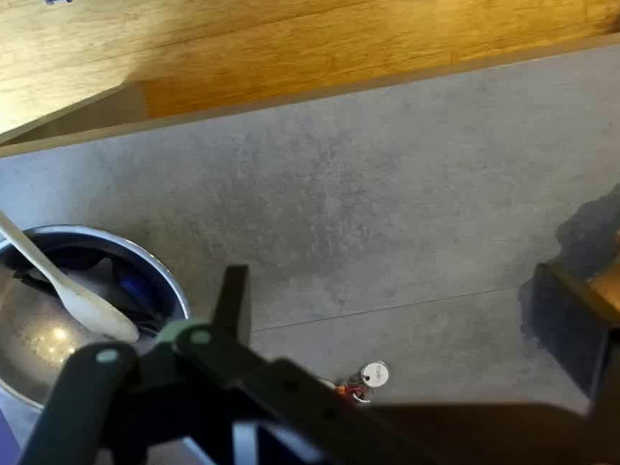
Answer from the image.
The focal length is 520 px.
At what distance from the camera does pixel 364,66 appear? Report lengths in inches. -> Its depth is about 46.8 inches.
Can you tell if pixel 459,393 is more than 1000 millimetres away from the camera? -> No.
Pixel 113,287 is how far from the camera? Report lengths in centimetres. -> It's roughly 47.4 centimetres from the lens.
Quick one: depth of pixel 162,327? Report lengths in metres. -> It's about 0.502 metres away.
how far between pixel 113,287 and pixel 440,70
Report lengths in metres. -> roughly 0.355 metres
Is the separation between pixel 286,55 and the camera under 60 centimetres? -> No.
